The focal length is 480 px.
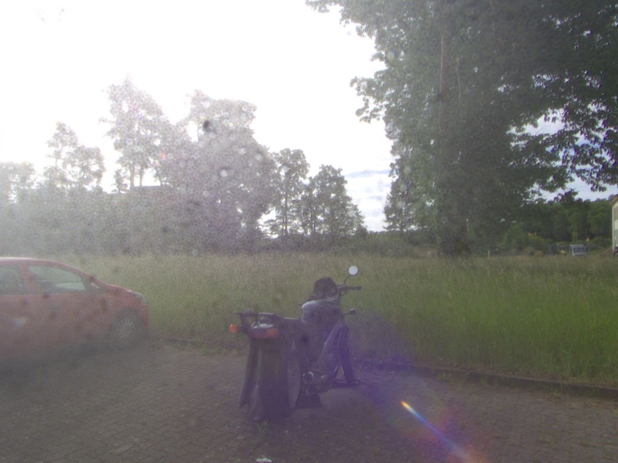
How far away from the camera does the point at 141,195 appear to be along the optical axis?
2164 inches

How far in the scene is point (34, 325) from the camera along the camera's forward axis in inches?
233

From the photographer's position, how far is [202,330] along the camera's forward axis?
7.74 metres

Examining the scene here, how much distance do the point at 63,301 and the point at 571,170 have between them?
26.9 metres

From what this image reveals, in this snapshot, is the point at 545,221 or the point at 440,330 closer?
the point at 440,330

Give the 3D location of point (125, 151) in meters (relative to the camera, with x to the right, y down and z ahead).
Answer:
(-20.36, -8.49, 52.22)

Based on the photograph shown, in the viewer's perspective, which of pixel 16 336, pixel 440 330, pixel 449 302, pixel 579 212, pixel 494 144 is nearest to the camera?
pixel 16 336

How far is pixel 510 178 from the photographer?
76.4 ft

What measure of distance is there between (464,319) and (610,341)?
159cm

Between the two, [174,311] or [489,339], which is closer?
[489,339]

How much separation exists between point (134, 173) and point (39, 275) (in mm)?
45668

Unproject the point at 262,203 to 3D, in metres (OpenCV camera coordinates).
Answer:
(-5.34, -3.08, 54.42)

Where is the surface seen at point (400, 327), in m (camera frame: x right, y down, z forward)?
(1.23, 1.26, 6.74)

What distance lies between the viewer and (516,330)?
6352 millimetres

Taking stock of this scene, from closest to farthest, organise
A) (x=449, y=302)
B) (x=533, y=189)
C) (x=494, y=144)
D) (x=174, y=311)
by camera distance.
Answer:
(x=449, y=302) < (x=174, y=311) < (x=494, y=144) < (x=533, y=189)

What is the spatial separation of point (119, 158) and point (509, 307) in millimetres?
56062

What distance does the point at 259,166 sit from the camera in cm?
5327

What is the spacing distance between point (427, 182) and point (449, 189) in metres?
6.52

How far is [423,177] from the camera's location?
29.3 metres

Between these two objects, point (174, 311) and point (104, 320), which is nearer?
point (104, 320)

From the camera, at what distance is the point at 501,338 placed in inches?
249

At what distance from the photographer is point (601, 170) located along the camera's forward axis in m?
25.7

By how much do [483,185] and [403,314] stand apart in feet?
49.4
